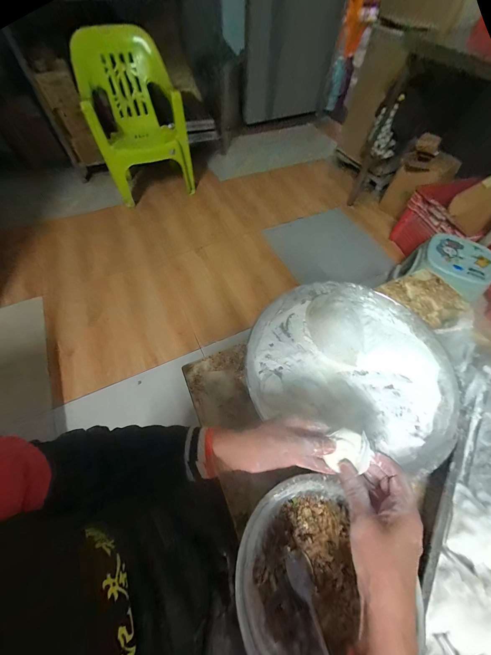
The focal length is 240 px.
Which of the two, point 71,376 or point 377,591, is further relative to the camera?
point 71,376

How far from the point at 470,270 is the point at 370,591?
3.749 ft

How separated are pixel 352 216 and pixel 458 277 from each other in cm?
83.4

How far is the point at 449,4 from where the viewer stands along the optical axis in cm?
107.0

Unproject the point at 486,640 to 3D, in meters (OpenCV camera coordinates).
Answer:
(0.301, 0.391, 0.297)

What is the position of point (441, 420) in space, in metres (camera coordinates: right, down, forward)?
(0.353, 0.168, 0.430)

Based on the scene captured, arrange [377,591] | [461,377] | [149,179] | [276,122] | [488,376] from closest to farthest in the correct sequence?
[377,591] < [461,377] < [488,376] < [149,179] < [276,122]

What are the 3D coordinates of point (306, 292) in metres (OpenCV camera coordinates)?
(0.143, -0.081, 0.558)

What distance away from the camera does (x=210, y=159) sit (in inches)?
80.51

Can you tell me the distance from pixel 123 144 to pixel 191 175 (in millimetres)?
406

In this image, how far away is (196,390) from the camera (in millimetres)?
481

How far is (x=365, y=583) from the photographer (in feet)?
0.712

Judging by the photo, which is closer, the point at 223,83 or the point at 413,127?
the point at 413,127

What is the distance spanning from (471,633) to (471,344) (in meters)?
0.432

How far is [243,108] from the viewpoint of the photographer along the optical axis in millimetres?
1945

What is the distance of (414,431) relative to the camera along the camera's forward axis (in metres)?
0.437

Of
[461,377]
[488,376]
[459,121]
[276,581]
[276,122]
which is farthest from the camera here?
[276,122]

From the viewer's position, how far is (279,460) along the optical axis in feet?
1.031

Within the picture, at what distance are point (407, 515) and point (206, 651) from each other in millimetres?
344

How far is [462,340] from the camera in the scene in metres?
0.491

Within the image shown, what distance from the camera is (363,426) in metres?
0.434

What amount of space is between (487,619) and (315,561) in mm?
214

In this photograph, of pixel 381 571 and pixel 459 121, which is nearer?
pixel 381 571
